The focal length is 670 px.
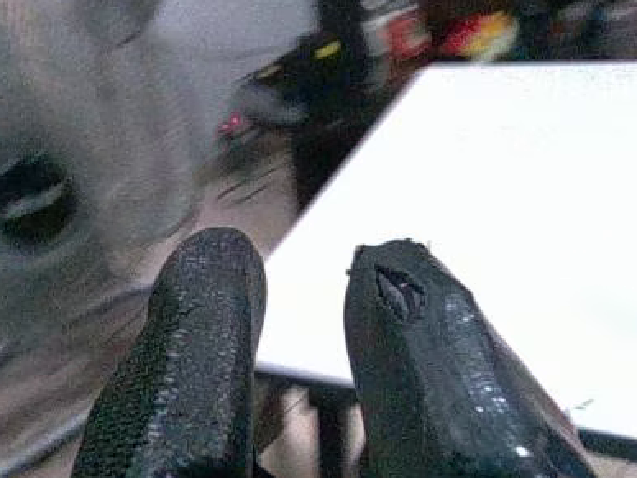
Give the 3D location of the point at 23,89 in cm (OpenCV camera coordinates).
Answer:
(-29.2, -14.7, 62.7)

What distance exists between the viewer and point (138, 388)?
6.3cm

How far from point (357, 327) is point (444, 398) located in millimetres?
30

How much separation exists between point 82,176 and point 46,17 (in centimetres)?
16.6

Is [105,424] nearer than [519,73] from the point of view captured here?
Yes

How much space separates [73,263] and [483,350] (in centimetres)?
70.5

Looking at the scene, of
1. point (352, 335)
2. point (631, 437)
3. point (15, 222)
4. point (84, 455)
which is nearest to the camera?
point (84, 455)

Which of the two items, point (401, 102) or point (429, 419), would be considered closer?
point (429, 419)

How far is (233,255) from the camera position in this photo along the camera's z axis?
0.083m

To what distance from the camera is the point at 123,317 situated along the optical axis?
33.15 inches

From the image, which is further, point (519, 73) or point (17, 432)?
point (519, 73)

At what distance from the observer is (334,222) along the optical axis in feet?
1.769

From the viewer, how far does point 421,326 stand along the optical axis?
0.072 metres

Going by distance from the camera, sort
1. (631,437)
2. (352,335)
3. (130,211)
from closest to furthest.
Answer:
(352,335) < (631,437) < (130,211)

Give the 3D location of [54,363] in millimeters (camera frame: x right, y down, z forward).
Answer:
(-321, 153, 789)

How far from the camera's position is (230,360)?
6.7cm

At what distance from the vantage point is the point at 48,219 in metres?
0.651

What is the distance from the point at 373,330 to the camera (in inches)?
3.27

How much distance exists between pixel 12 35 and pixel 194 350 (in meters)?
0.657

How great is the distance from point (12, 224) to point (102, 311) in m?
0.251

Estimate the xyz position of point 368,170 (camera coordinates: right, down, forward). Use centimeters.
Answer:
(4.6, -6.4, 63.4)

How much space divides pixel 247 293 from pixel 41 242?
638mm

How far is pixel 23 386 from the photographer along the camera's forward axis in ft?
2.513
